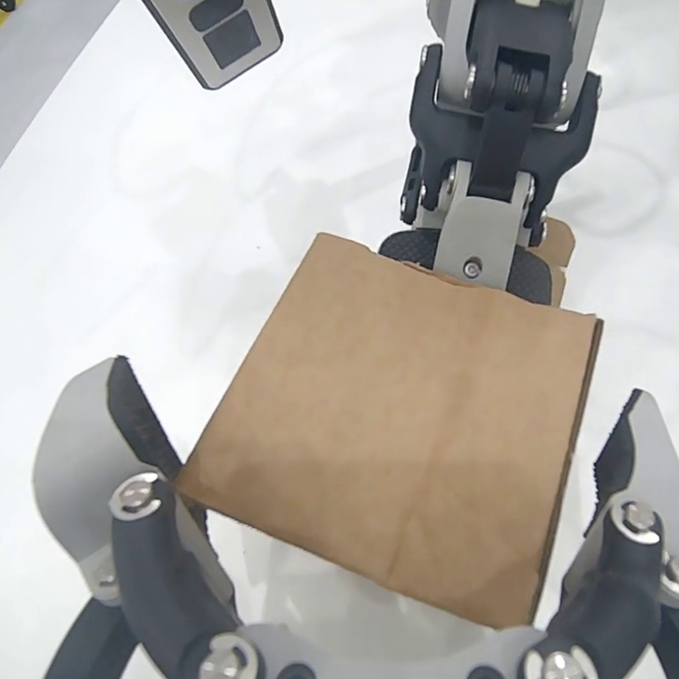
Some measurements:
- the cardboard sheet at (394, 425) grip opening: 7.9 cm
